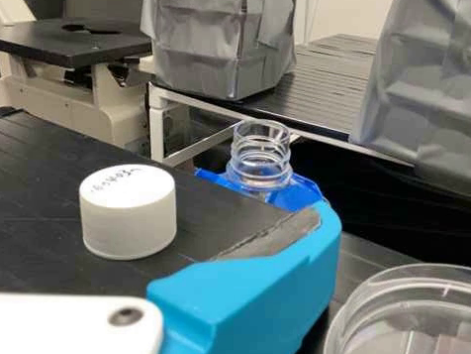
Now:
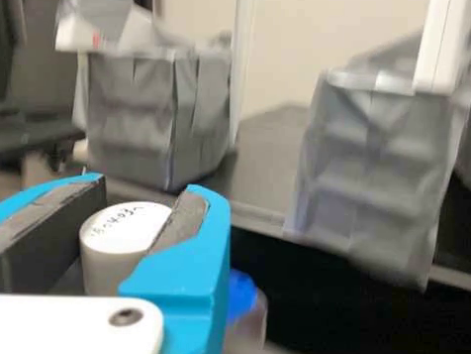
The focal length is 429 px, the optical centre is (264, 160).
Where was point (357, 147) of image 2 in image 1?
[438, 48]
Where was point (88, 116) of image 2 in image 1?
[156, 24]
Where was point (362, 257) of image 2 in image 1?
[428, 167]
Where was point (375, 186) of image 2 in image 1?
[452, 93]
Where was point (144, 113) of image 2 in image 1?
[212, 20]
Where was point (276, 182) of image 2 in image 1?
[337, 102]
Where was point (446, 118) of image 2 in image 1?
out of view
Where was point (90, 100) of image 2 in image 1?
[158, 7]
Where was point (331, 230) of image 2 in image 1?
[399, 140]
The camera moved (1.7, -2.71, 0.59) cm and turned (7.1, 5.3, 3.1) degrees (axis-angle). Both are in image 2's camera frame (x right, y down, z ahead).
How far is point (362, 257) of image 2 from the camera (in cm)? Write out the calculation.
Match in image 1: (428, 167)
Lens distortion: small
Without the rotation = (428, 167) rotated by (-7.1, -5.3, -3.1) degrees = (387, 212)
Disparity in y = 212 − 257 = -45 px
Pixels from centre = 212 − 160 = 52 px
Depth = (focal length × move down − pixels from centre × move ahead) ÷ disparity = (429 × (-2.71) − 52 × 0.59) ÷ (-45) = (-1162.59 − 30.68) ÷ (-45) = -1193.27 ÷ (-45) = 26.5 cm
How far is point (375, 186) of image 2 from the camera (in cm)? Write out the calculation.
Match in image 1: (452, 93)
Lens distortion: small
Without the rotation = (452, 93) rotated by (-7.1, -5.3, -3.1) degrees = (402, 140)
Disparity in y = 140 − 186 = -46 px
Pixels from centre = 140 − 160 = -20 px
Depth = (focal length × move down − pixels from centre × move ahead) ÷ disparity = (429 × (-2.71) − (-20) × 0.59) ÷ (-46) = (-1162.59 − (-11.8)) ÷ (-46) = -1150.79 ÷ (-46) = 25.0 cm
